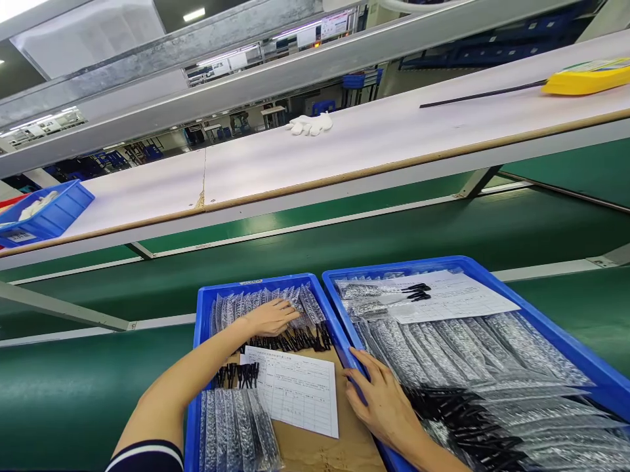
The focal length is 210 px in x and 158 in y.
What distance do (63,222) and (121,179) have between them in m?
0.22

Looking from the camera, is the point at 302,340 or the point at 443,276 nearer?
the point at 302,340

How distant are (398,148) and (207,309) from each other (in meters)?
0.66

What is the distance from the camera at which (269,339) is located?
572 millimetres

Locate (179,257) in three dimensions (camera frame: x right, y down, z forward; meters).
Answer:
(-0.643, 0.144, 0.864)

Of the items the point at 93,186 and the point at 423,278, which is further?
the point at 423,278

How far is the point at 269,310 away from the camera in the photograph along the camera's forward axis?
0.51 metres

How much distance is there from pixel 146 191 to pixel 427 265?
77.5 cm

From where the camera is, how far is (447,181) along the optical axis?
182.7cm

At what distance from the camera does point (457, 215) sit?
128.1 centimetres

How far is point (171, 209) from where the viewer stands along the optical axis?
280mm

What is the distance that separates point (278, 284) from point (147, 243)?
96.2cm

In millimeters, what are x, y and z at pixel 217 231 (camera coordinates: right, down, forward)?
(-534, -36, 1083)

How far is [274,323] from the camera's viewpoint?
49.9 centimetres

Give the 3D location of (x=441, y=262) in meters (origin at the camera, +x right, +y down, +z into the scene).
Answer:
(0.315, 0.095, 0.744)

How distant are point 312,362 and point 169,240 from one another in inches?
42.26

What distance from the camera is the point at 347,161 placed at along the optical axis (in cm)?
35.7

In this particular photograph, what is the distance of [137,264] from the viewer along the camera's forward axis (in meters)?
0.84

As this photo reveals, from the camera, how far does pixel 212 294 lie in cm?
58.3

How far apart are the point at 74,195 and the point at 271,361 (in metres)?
0.70
